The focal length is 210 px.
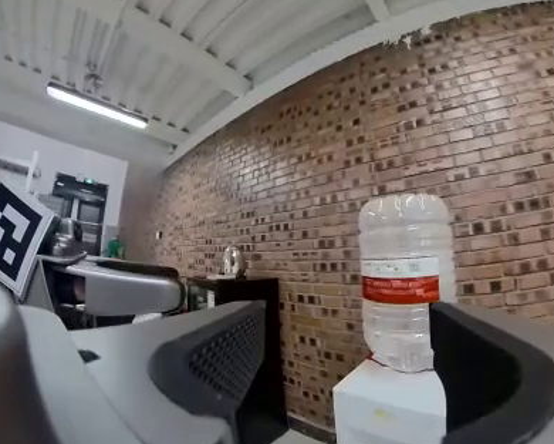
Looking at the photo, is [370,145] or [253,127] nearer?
[370,145]

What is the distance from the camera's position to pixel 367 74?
3.363ft

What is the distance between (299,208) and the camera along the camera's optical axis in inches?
51.03

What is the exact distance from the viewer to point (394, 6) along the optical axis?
945 mm

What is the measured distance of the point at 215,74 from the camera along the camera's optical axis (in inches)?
72.45

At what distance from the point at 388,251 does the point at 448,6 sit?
5.156 feet

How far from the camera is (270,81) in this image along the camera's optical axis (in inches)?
67.77

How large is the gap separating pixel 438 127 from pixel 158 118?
3393mm

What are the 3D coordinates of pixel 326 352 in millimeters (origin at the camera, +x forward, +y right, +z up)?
(1081, 223, -711)

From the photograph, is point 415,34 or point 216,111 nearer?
point 415,34

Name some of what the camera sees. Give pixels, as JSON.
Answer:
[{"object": "dispenser", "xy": [389, 439]}]

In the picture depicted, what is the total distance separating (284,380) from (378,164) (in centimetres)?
142.4

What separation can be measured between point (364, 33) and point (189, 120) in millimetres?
2548

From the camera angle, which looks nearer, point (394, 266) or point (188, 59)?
point (394, 266)

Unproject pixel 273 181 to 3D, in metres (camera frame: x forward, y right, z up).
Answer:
(1.495, -0.030, 0.276)

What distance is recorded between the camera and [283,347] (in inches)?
51.35

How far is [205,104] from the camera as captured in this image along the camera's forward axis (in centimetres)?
252.0

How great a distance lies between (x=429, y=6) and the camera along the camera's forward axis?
0.716 metres
